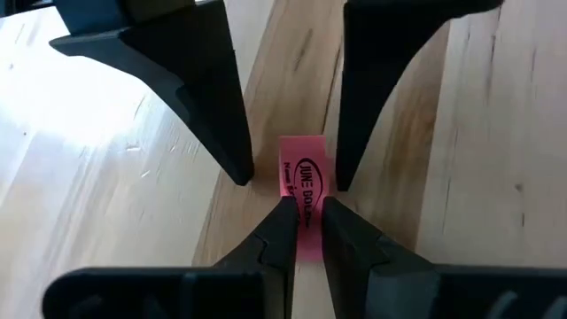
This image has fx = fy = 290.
the pink eraser located at <301, 177> offset above or below gripper aim (wrist camera) (m; use signs: + is down) = -0.01
